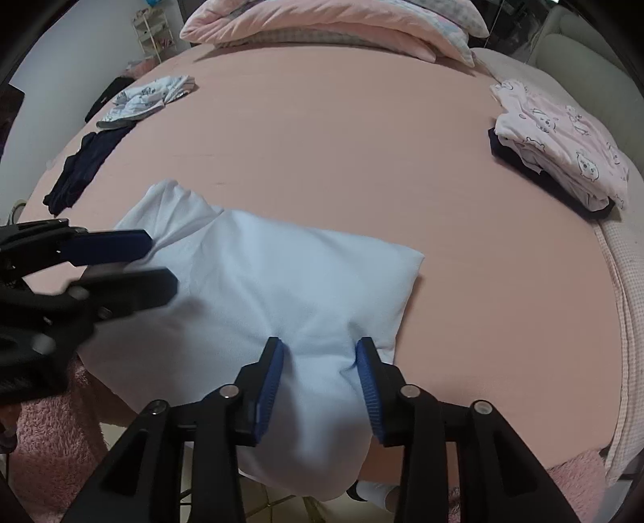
Operator: Which is the closer of the two, the spot at pixel <201, 154> or the spot at pixel <193, 390>? Reply in plain English.
Robot: The spot at pixel <193, 390> sits closer.
Operator: How much farther from the viewer is the spot at pixel <468, 248> than the spot at pixel <496, 332> in mm? Reply in plain English.
Robot: Looks like 32 millimetres.
Operator: From this vantage point, how far off is the spot at pixel <359, 130> in mm? Reply in plain English.
Robot: 258 millimetres, roughly.
Operator: Report the depth value at the spot at pixel <204, 243>. In mm, please. Reply in plain English.
Robot: It's 137 millimetres away.
Operator: need distance the spot at pixel <456, 213> to the spot at pixel <468, 248>
In mm, please. Reply in plain English.
Robot: approx 38 millimetres
Operator: How far back from the lens is the spot at pixel <456, 213> in mm? Reply in plain English.
Robot: Close to 200 millimetres.
